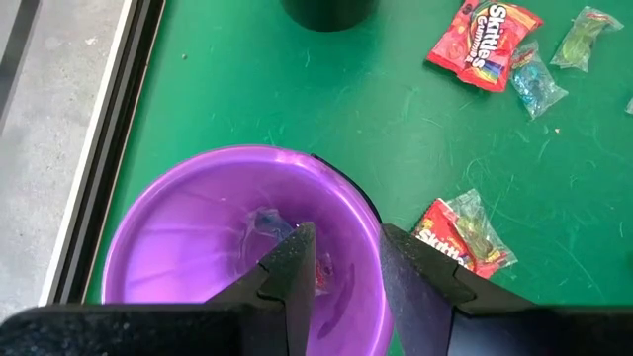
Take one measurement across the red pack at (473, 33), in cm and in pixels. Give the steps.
Actual span ≈ 6.5 cm
Edges: (452, 21), (511, 55)
Span in pixels = √((511 - 452)² + (55 - 21)²) = 68 px
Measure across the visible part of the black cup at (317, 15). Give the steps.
Actual span ≈ 7.6 cm
Edges: (291, 15), (367, 15)
Span in pixels = 367 - 291 = 76 px
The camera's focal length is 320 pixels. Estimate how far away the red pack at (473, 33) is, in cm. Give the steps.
Distance from the camera = focal length · actual span / span in pixels = 320 · 6.5 / 68 = 30.6 cm
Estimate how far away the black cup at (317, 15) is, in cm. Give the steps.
Distance from the camera = focal length · actual span / span in pixels = 320 · 7.6 / 76 = 32.0 cm
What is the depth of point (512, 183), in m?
0.308
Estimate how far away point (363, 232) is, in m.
0.181
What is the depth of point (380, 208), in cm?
31.2
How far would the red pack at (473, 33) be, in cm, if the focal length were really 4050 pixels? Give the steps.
Distance from the camera = focal length · actual span / span in pixels = 4050 · 6.5 / 68 = 387.1 cm
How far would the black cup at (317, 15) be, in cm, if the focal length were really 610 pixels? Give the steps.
Distance from the camera = focal length · actual span / span in pixels = 610 · 7.6 / 76 = 61.0 cm
